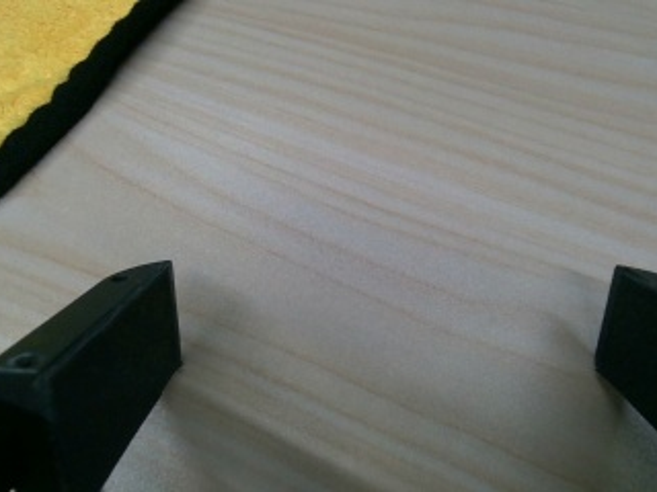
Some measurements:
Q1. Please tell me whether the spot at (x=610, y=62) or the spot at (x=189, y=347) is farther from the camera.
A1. spot at (x=610, y=62)

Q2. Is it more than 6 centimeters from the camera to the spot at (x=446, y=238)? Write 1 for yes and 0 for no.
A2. 1

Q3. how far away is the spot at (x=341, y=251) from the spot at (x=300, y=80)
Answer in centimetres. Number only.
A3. 6.0

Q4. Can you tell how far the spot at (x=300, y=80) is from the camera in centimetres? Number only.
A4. 13.7

